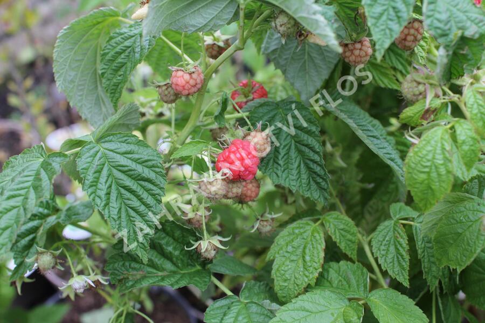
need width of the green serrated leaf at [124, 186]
3.8 cm
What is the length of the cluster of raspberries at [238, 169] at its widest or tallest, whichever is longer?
4.0 cm
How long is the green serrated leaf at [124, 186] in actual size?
6.4 cm
